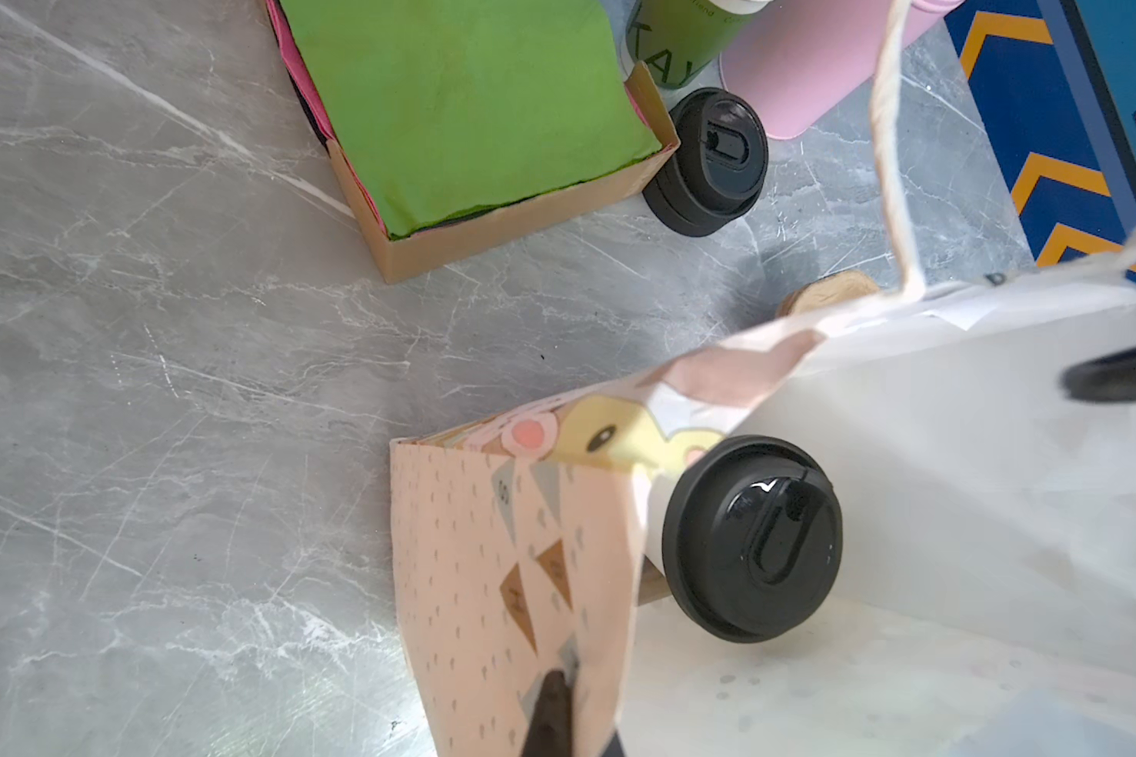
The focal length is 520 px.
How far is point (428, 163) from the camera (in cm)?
29.4
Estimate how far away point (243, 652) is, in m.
0.275
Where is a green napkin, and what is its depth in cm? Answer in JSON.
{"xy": [460, 55], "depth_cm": 31.4}
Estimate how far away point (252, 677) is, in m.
0.275
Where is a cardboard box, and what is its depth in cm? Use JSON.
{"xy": [444, 244], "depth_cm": 30.8}
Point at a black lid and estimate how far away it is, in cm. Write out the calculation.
Pixel: (701, 192)
Edges: (675, 153), (762, 182)
Apparent size = √((762 − 675)² + (182 − 153)²) = 92 px
Actual size ≈ 6.7 cm
Depth = focal length × actual size / apparent size = 520 × 6.7 / 92 = 37.9 cm
